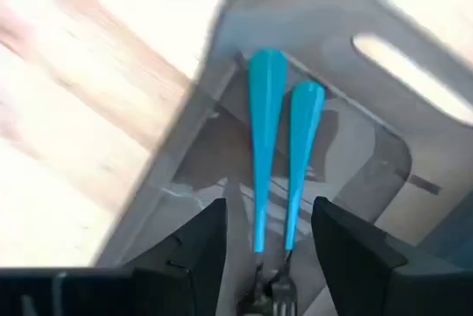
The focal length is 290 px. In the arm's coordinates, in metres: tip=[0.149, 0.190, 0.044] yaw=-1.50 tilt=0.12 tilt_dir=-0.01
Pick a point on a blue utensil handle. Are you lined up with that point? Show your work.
Blue utensil handle: at (309, 93)
Spot straight below the gripper: (264, 172)
Gap right in the image ≈ 0.025 m
Gap up in the image ≈ 0.042 m
Image right, in the arm's axes = (cos(yaw), sin(yaw)) = (cos(-1.50), sin(-1.50)) = (0.071, -0.997)
Image up, in the arm's axes = (-sin(yaw), cos(yaw)) = (0.997, 0.071)
Move = gap right · image right + gap up · image up = 0.025 · (0.071, -0.997) + 0.042 · (0.997, 0.071) = (0.044, -0.022) m
Goal = tip + move = (0.149, 0.190) + (0.044, -0.022) = (0.193, 0.168) m
Length of the move = √(0.044² + (-0.022)²) = 0.049 m
Lined up (within 0.02 m)? 0.049 ≥ 0.02, so no
